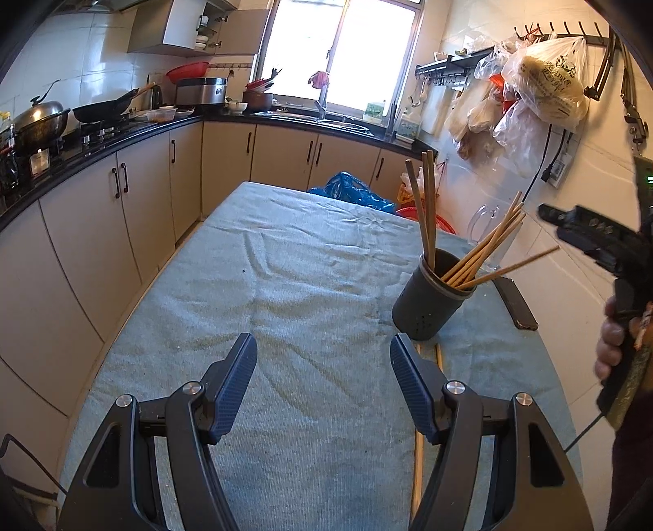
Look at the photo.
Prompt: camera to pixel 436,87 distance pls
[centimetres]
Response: 124.8

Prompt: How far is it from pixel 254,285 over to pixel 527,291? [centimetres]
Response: 73.7

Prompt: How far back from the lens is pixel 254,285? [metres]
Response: 0.328

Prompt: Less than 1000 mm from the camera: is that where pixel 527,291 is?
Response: yes

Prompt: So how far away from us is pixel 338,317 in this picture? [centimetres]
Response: 31.9

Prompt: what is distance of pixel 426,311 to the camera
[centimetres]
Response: 28.7

